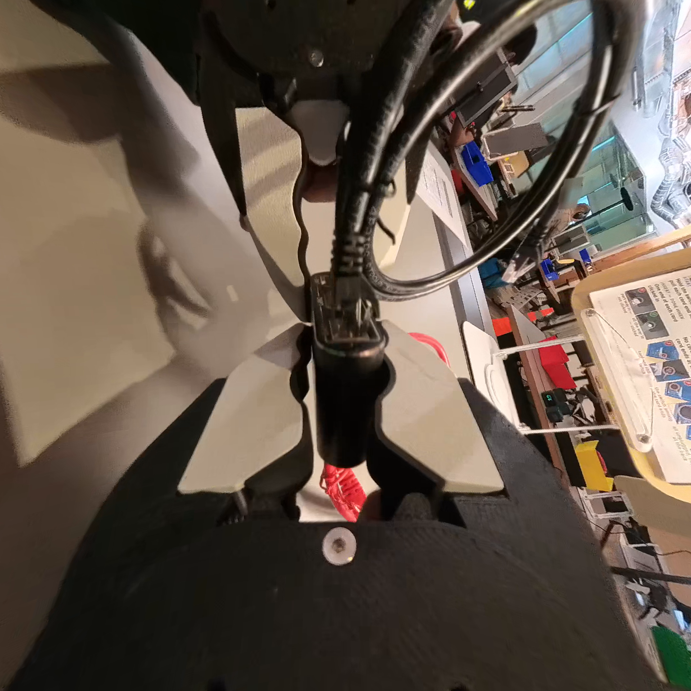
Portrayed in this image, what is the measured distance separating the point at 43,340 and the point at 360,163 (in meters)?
0.15

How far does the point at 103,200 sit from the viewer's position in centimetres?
15.9

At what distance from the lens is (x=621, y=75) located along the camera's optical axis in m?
0.08

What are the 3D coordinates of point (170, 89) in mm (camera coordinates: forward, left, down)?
(215, 130, -190)

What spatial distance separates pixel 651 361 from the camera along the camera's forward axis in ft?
1.35

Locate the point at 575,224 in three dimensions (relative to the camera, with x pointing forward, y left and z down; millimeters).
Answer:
(3359, -2662, -1399)

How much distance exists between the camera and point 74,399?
12.6 centimetres

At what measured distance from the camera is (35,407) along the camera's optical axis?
0.386 feet

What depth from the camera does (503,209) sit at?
3678 mm

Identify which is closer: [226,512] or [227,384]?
[226,512]

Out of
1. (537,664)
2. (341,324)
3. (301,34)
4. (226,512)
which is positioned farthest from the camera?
(301,34)

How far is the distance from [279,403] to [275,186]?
3.76 inches

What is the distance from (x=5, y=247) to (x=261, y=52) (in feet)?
0.45

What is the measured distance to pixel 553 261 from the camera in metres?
3.83

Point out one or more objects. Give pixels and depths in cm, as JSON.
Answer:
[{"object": "switch", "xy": [344, 403], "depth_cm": 9.6}]

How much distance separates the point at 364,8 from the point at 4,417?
0.676 ft

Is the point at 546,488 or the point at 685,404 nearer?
the point at 546,488

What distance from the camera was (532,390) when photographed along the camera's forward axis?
1.47m
